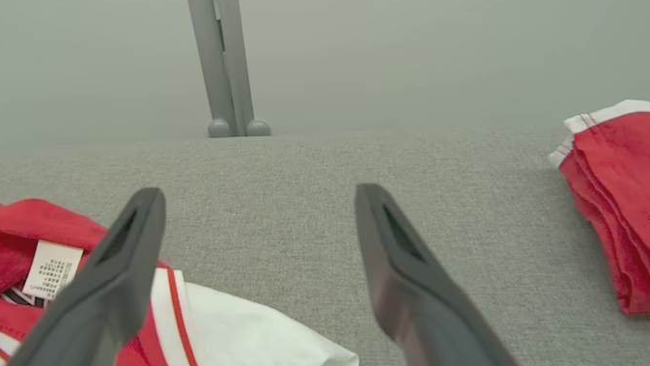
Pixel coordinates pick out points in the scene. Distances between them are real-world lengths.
Query: For the log: distance between the spot at pixel x=179, y=214 and the spot at pixel x=391, y=227?
Result: roughly 0.293 metres
Query: What's the difference between how far the spot at pixel x=142, y=105 is and how far the spot at pixel x=621, y=118 is from the camera?
Result: roughly 0.436 metres
Query: From this vantage point, how far off is the spot at pixel x=82, y=58?
Result: roughly 0.733 metres
Query: Camera-to-spot at pixel x=391, y=227 range?
Result: roughly 0.100 metres
Query: In terms of distance to the camera, which is greater: the spot at pixel x=179, y=214 or the spot at pixel x=126, y=106?
Result: the spot at pixel x=126, y=106
Query: What depth does the camera see the spot at pixel x=52, y=92 at?
Result: roughly 0.768 metres
Query: Measure how far the spot at pixel x=142, y=105 and the spot at pixel x=621, y=118 are from each other.
Result: roughly 0.672 metres
